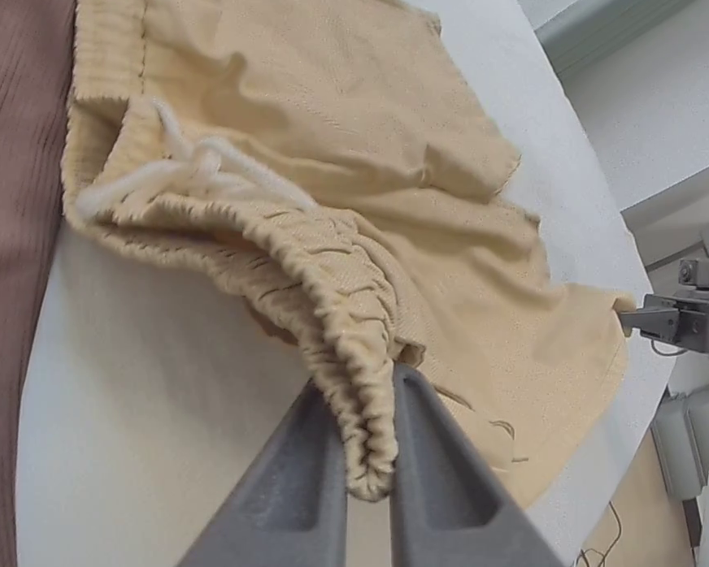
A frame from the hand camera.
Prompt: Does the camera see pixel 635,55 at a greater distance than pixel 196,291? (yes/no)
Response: Yes.

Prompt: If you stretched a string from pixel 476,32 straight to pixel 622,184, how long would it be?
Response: Roughly 161 centimeters.

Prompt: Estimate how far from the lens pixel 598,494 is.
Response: Roughly 41 centimeters.

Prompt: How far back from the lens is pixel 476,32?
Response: Roughly 64 centimeters.

